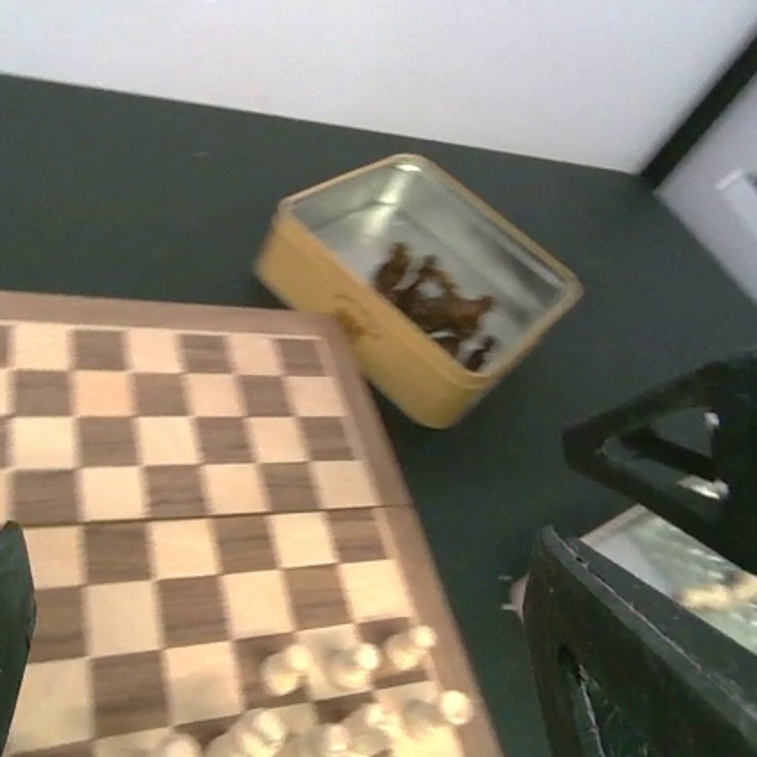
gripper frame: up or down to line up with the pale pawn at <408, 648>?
down
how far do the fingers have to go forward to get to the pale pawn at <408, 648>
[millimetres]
roughly 152 millimetres
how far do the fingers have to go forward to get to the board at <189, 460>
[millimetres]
roughly 223 millimetres
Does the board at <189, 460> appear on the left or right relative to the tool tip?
left
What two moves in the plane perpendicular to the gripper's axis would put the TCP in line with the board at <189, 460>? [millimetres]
49 millimetres left; 143 millimetres down
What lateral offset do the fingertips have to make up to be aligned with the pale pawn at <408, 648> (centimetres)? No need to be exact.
6 centimetres right
